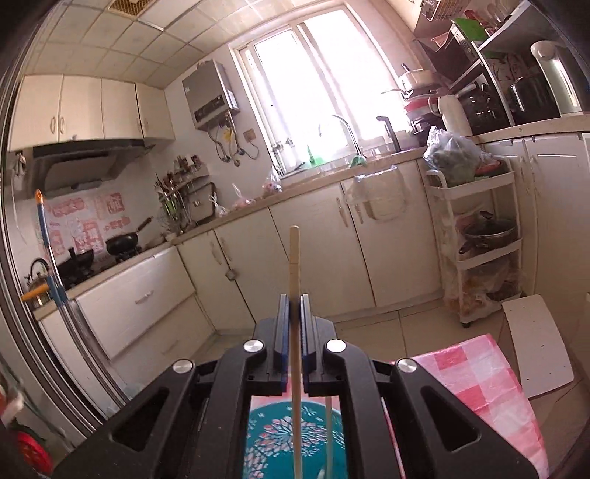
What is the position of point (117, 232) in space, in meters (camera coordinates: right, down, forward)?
(-1.425, -0.113, 1.411)

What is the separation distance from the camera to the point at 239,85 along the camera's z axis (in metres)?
1.431

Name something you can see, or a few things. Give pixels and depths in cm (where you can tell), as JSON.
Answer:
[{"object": "white board", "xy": [538, 343]}, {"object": "white shelf trolley", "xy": [479, 240], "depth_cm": 65.5}, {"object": "holder", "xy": [273, 439], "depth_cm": 17.0}]

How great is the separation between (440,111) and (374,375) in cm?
125.7

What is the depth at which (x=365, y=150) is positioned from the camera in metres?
1.395

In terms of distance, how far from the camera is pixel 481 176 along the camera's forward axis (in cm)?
57.4

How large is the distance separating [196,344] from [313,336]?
1.509m

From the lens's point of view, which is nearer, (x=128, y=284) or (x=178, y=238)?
(x=128, y=284)

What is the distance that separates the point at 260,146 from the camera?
1.549 meters

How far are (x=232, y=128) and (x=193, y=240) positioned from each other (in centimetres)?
88.7

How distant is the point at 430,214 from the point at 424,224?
0.195 feet

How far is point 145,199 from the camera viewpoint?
174.4 cm

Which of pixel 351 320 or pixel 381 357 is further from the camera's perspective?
pixel 351 320

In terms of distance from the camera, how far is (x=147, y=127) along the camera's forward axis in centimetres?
138.8

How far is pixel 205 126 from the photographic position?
148.6 centimetres

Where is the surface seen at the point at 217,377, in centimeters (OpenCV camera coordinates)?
(-2.5, 4.2, 6.1)

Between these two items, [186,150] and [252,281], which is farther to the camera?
[186,150]

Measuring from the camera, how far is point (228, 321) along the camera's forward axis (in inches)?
56.33
